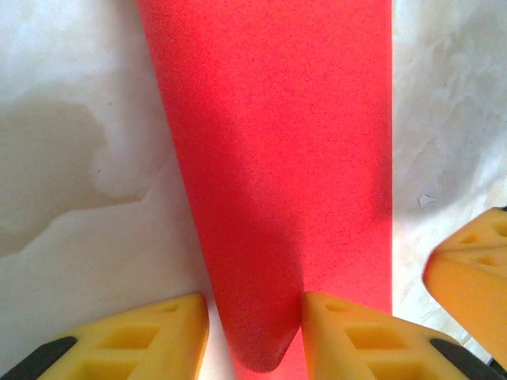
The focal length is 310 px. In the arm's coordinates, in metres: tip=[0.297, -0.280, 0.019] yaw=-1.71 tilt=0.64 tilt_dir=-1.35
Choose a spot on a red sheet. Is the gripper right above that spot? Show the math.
Red sheet: at (275, 86)
Going straight down, the gripper lands at: (245, 302)
Offset right in the picture: about 0.010 m
Offset up in the picture: about 0.064 m
Picture right, in the arm's axes = (cos(yaw), sin(yaw)) = (cos(-1.71), sin(-1.71)) = (-0.139, -0.990)
Picture up, in the arm's axes = (-sin(yaw), cos(yaw)) = (0.990, -0.139)
Move = offset right * picture right + offset up * picture up = 0.010 * (-0.139, -0.990) + 0.064 * (0.990, -0.139) = (0.062, -0.019) m
New position = tip + move = (0.297, -0.280) + (0.062, -0.019) = (0.359, -0.299) m
Length of the move = sqrt(0.062^2 + (-0.019)^2) = 0.065 m
Lined up (within 0.02 m)? 0.065 >= 0.02, so no
